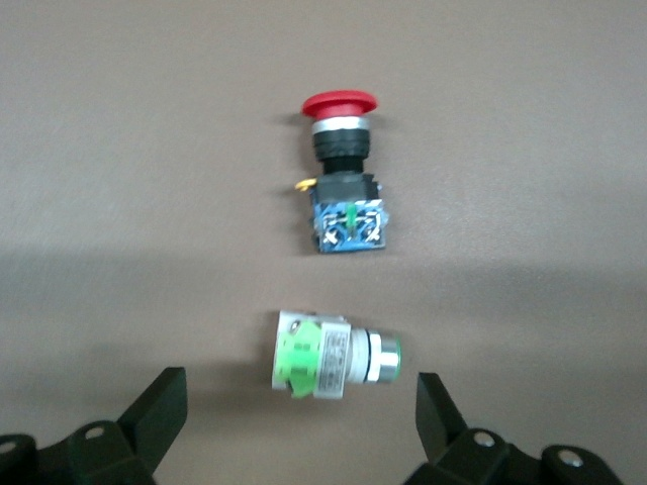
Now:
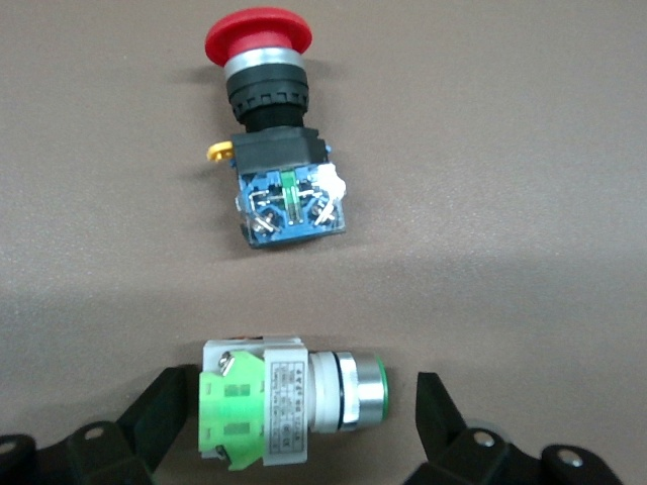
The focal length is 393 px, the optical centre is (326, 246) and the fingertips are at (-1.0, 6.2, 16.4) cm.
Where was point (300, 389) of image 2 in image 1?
[343, 351]
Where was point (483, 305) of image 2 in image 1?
[477, 309]
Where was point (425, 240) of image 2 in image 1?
[439, 257]
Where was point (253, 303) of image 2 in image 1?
[311, 288]
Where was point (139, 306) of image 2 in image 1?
[234, 281]
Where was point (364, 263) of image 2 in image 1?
[393, 268]
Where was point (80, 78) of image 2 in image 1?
[209, 116]
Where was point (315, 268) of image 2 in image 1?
[358, 268]
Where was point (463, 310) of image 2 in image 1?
[461, 311]
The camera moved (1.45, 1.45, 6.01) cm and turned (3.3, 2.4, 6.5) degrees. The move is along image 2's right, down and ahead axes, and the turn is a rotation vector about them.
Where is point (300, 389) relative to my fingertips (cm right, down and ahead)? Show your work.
Same point in image 1: (343, 351)
Lens distortion: small
Corrected for the turn = (343, 351) rotated by (-3.3, -2.4, -6.5) degrees = (340, 374)
Shift in x = 340 - 300 = 40 px
Pixels from centre = 340 - 326 = 14 px
Depth = (focal length * move right - pixels from centre * move ahead) / shift = (393 * 1.45 - 14 * 6.01) / 40 = (569.85 - 84.14) / 40 = 485.71 / 40 = 12.1 cm
Right of the camera = (x - centre x) * depth / focal length = (300 - 326) * 12.1 / 393 = -0.8 cm
Down from the camera = (y - centre y) * depth / focal length = (389 - 246) * 12.1 / 393 = 4.4 cm
Offset = (right, down, depth) - fingertips = (-0.8, 4.4, 12.1) - (-1.0, 6.2, 16.4) = (0.2, -1.8, -4.3) cm
Is that point where the fingertips would close? no
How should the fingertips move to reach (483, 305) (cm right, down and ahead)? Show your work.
Same point in image 1: (477, 309)
Lens distortion: small
Corrected for the turn = (477, 309) rotated by (-3.3, -2.4, -6.5) degrees = (467, 315)
Shift in x = 467 - 483 = -16 px
Pixels from centre = 467 - 326 = 141 px
Depth = (focal length * move right - pixels from centre * move ahead) / shift = (393 * 1.45 - 141 * 6.01) / (-16) = (569.85 - 847.41) / (-16) = -277.56 / (-16) = 17.3 cm
Right of the camera = (x - centre x) * depth / focal length = (483 - 326) * 17.3 / 393 = 6.9 cm
Down from the camera = (y - centre y) * depth / focal length = (305 - 246) * 17.3 / 393 = 2.6 cm
Offset = (right, down, depth) - fingertips = (6.9, 2.6, 17.3) - (-1.0, 6.2, 16.4) = (7.9, -3.6, 0.9) cm
Is that point where the fingertips would close? no
